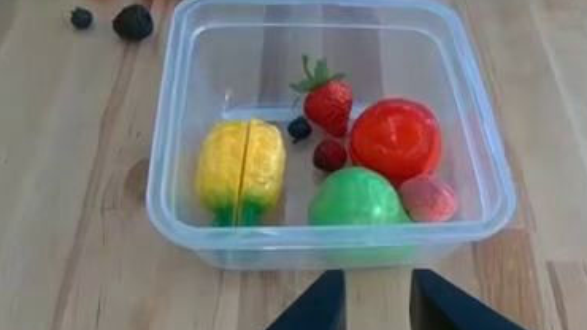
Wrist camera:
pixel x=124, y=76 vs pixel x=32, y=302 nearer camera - pixel x=32, y=302
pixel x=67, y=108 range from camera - 0.333 metres
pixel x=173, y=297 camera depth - 0.262 metres
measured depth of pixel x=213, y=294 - 0.263 metres
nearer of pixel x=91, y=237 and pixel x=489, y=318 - pixel x=489, y=318
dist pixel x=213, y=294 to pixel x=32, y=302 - 0.087 metres
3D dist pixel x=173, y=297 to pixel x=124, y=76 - 0.161 metres
